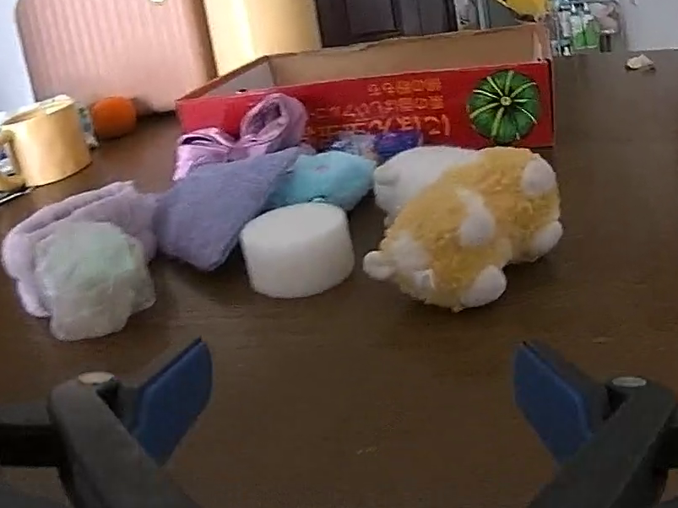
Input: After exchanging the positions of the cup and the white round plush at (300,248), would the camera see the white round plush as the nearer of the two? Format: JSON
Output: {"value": "no"}
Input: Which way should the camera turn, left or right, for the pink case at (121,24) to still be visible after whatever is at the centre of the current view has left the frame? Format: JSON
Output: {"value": "left"}
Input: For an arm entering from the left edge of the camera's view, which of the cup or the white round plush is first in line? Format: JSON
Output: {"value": "the cup"}
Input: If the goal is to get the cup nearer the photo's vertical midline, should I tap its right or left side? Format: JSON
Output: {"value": "left"}
